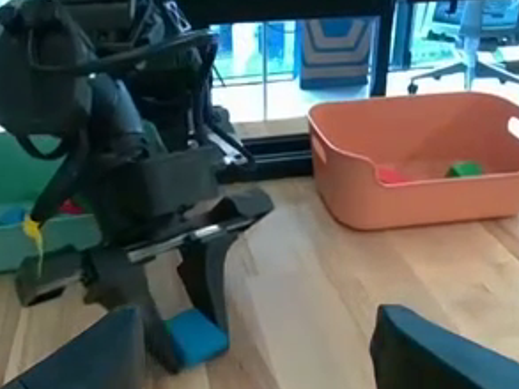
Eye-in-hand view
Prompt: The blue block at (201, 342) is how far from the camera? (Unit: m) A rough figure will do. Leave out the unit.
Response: 0.37

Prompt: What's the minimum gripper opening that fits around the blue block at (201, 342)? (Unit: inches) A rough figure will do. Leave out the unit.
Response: 1

